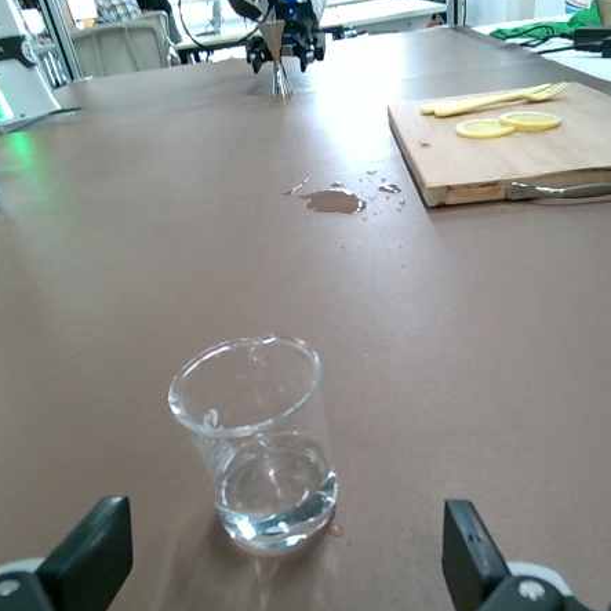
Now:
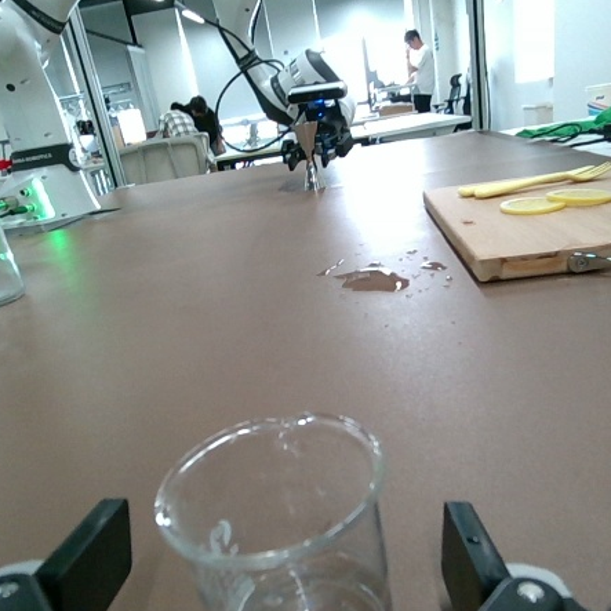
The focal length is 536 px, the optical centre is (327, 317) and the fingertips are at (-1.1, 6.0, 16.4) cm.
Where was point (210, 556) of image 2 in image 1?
[206, 429]
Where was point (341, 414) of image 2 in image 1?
[296, 337]
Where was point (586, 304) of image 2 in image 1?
[517, 231]
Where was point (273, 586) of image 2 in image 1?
[249, 449]
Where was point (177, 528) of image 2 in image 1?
[184, 414]
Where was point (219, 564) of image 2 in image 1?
[212, 434]
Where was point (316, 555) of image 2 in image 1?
[277, 429]
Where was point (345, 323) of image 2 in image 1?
[307, 244]
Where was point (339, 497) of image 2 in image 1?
[293, 393]
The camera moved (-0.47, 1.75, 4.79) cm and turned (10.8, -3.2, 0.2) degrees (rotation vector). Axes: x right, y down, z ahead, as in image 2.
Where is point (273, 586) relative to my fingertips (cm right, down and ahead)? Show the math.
Same point in image 1: (249, 449)
Lens distortion: small, but the parallax is too slight for a reliable depth
Depth by eye ≈ 15.1 cm
Right of the camera = (x - centre x) × depth / focal length = (273 - 327) × 15.1 / 536 = -1.5 cm
Down from the camera = (y - centre y) × depth / focal length = (586 - 317) × 15.1 / 536 = 7.6 cm
Offset = (right, down, depth) - fingertips = (-1.5, 7.6, 15.1) - (-1.1, 6.0, 16.4) = (-0.4, 1.6, -1.3) cm
Between the fingers? maybe
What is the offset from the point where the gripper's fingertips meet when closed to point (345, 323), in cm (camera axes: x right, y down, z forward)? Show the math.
Same point in image 1: (307, 244)
Lens distortion: small
With the camera's turn undone = (307, 244) rotated by (-10.8, 3.2, -0.2) degrees = (337, 346)
Disparity in y = 346 - 323 = 23 px
Pixels from centre = 346 - 317 = 29 px
Depth = (focal length × move down - pixels from centre × move ahead) / disparity = (536 × 1.75 - 29 × 4.79) / 23 = (938 - 138.91) / 23 = 799.09 / 23 = 34.7 cm
Right of the camera = (x - centre x) × depth / focal length = (345 - 327) × 34.7 / 536 = 1.2 cm
Down from the camera = (y - centre y) × depth / focal length = (323 - 317) × 34.7 / 536 = 0.4 cm
Offset = (right, down, depth) - fingertips = (1.2, 0.4, 34.7) - (-1.1, 6.0, 16.4) = (2.3, -5.6, 18.3) cm
Between the fingers? no
